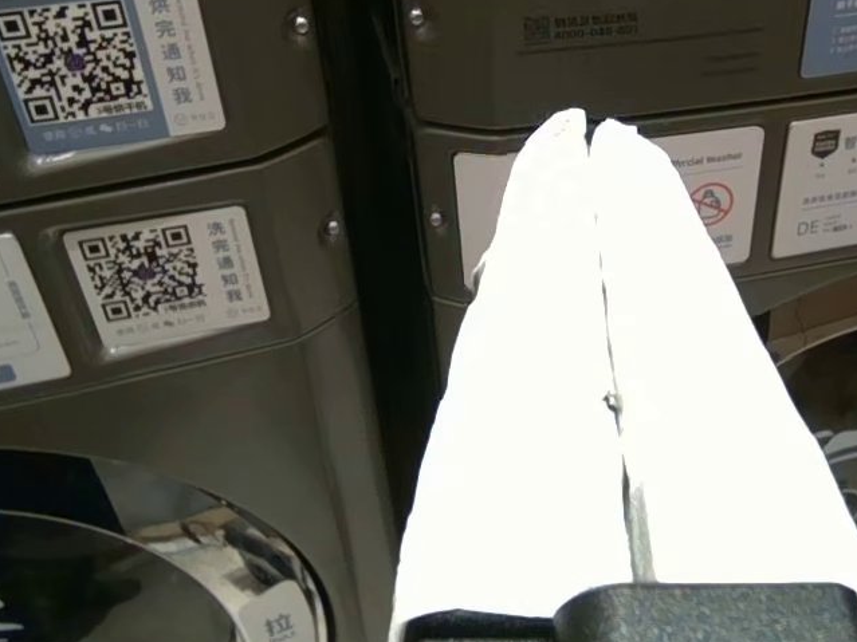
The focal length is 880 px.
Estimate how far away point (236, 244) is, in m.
0.517
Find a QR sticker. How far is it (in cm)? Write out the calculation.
Position in the image: (69, 40)
Edge pixels: (8, 70), (139, 52)
Size in the image = √((139 - 8)² + (70 - 52)²) = 132 px
Real size ≈ 6.2 cm
Distance = focal length · real size / size in the image = 880 · 6.2 / 132 = 41.3 cm
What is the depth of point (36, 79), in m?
0.436
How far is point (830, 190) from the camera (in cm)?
58.1
